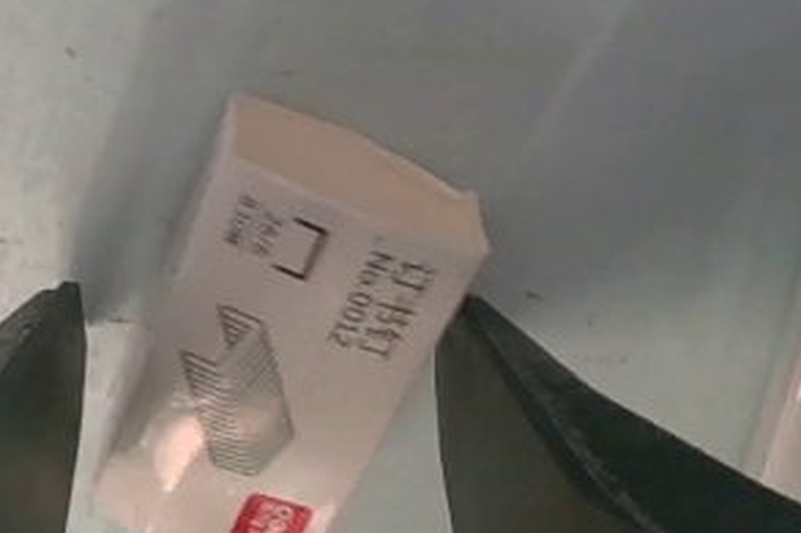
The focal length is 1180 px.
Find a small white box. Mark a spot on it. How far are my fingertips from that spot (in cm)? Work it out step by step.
Where the fingertips would meet: at (256, 312), depth ≈ 14.9 cm
Small white box: at (329, 252), depth ≈ 12.6 cm
Forward = object depth − fingertip depth = 12.6 − 14.9 = -2.3 cm
Right of the fingertips ≈ 0.8 cm
Down from the fingertips ≈ -0.9 cm
Distance = √(forward² + right² + down²) = √((-2.3)² + 0.8² + (-0.9)²) = 2.6 cm
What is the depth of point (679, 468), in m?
0.09
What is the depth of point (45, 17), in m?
0.13
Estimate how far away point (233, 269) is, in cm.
12.8
